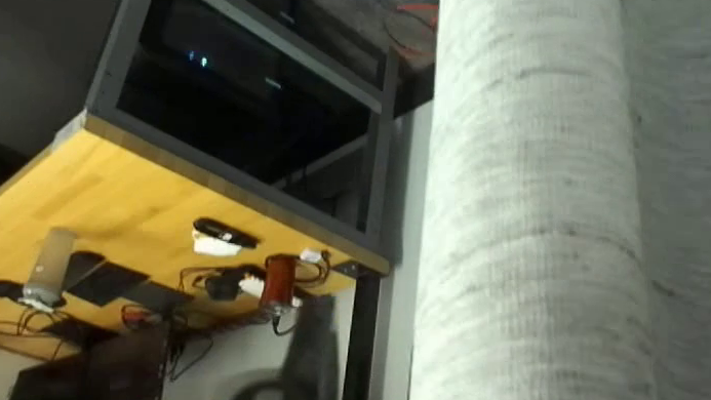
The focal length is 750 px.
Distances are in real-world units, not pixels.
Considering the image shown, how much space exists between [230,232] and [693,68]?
1.823 metres

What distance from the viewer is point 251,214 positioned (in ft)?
6.464

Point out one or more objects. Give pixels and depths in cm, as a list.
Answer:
- wooden-topped desk (71, 201): 206.2 cm

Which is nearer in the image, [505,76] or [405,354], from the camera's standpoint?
[505,76]

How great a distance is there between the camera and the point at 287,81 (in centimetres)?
233.8

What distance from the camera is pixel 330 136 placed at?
8.323 feet

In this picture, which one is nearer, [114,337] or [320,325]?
[320,325]

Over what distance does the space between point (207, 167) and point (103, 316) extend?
1292 mm

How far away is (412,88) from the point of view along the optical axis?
2.587m

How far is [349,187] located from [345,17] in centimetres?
55.3

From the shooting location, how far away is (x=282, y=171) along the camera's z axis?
260.2 centimetres

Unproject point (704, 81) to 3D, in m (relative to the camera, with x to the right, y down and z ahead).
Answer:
(0.144, -0.049, 0.306)

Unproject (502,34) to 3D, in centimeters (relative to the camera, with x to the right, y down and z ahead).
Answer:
(4.7, -5.3, 23.9)

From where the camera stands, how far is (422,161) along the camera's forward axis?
238.0 cm

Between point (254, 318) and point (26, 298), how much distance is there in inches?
28.36

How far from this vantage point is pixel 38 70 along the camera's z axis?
302.3 cm

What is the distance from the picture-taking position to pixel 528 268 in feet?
0.639

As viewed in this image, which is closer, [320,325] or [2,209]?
[320,325]
